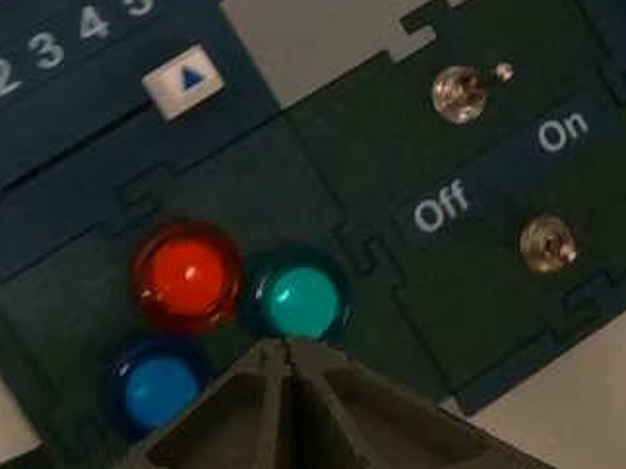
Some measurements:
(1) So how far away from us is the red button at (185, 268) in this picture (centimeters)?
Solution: 23.7 centimeters
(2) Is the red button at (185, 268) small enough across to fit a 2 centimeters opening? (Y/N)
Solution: N
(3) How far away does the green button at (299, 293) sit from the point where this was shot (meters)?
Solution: 0.240 meters
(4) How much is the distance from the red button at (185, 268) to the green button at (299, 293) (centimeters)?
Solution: 3.3 centimeters
